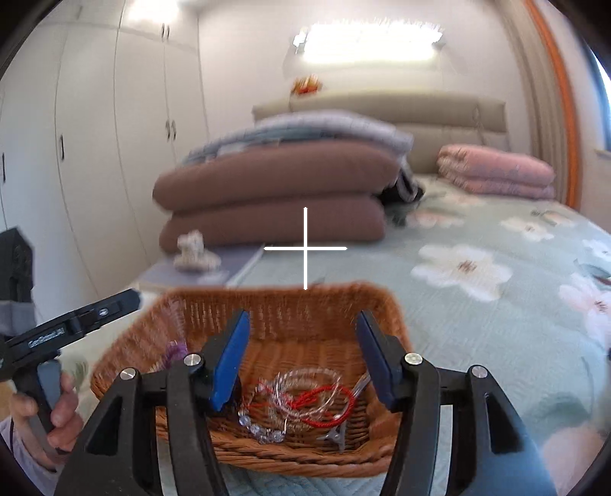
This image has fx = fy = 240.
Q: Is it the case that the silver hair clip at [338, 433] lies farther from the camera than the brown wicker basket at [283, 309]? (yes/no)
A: no
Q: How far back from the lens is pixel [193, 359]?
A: 7.2 centimetres
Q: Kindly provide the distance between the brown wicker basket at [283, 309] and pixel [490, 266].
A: 37.4 centimetres
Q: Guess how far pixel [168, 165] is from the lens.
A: 131.6 centimetres
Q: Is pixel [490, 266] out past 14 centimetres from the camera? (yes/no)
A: yes
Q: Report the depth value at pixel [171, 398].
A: 5.2 centimetres
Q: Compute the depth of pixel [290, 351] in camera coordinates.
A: 23.7 centimetres
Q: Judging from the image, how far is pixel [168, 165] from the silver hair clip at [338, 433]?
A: 168.6 centimetres
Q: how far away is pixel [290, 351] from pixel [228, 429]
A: 10.9 centimetres
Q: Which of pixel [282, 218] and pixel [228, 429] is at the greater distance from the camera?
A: pixel [282, 218]
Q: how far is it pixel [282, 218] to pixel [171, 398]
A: 46.8 centimetres
